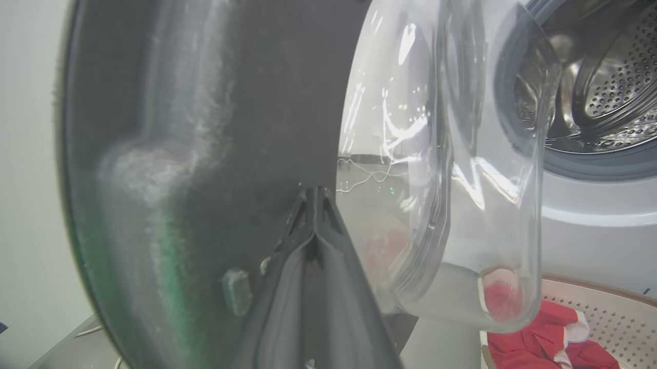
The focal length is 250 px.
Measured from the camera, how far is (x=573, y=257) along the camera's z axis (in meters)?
0.460

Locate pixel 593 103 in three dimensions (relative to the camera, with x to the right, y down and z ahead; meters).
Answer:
(0.425, -0.118, 0.373)

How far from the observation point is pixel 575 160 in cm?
41.0

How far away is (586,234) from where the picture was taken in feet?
1.411

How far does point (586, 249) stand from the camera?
1.448 feet

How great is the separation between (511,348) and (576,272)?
227 mm

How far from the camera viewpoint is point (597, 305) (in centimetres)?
41.2

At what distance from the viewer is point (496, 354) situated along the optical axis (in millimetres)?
395

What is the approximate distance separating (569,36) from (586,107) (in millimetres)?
120

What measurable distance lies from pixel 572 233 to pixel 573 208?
48 mm

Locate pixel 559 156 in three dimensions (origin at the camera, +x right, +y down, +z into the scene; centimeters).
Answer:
(40.6, -3.7, 41.9)

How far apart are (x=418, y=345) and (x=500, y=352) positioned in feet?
0.539

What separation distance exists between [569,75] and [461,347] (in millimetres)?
522

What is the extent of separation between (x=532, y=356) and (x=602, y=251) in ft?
0.791

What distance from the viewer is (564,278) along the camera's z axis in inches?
16.89

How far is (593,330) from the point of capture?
0.421m

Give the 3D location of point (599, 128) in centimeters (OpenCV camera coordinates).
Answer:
(44.9, -7.9, 38.6)

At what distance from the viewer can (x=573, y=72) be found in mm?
364
